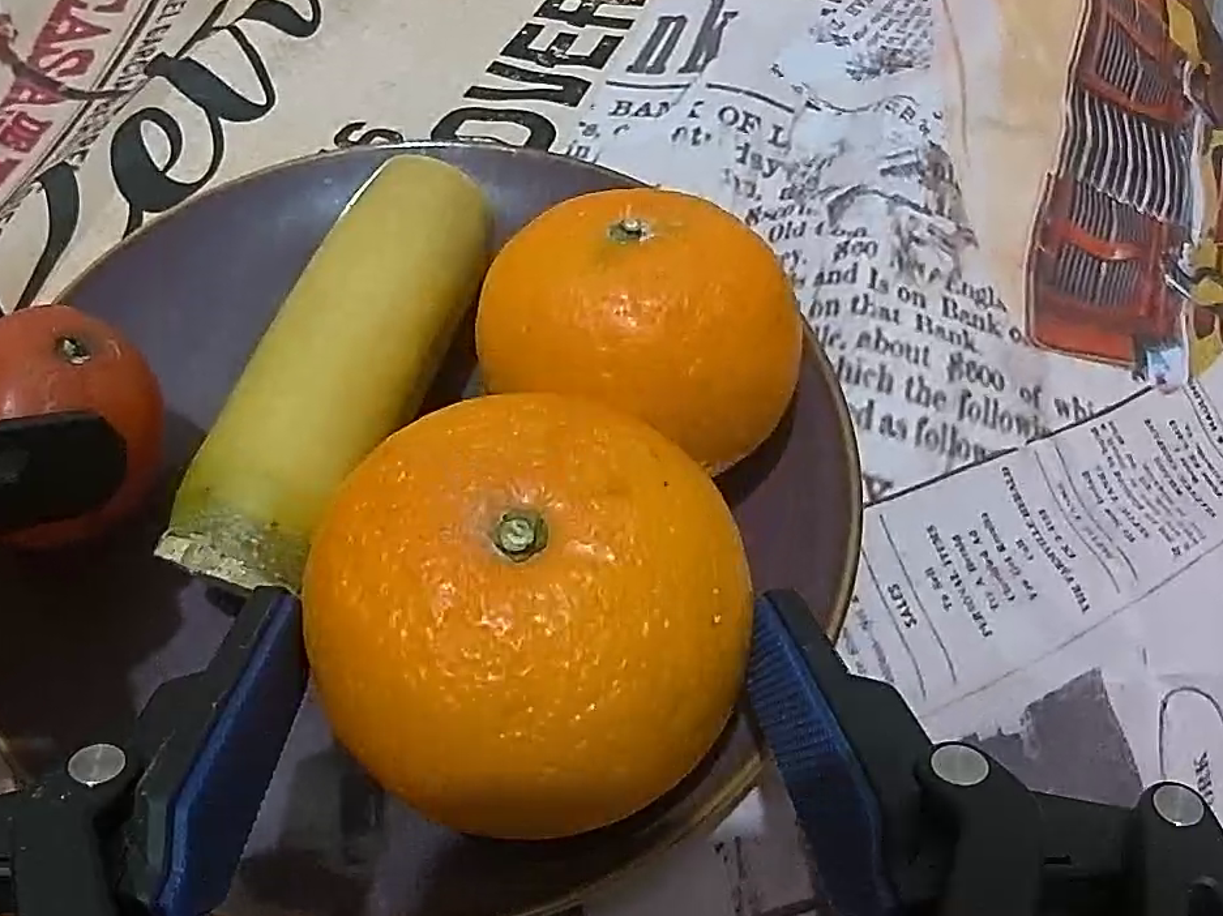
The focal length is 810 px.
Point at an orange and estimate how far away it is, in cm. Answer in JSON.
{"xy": [526, 576], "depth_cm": 9.6}
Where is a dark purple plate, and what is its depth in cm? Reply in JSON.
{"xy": [69, 640], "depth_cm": 14.2}
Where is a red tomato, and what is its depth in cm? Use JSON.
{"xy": [39, 358], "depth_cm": 13.1}
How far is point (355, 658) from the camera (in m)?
0.099
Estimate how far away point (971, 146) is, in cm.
21.8
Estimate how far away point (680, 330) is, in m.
0.135
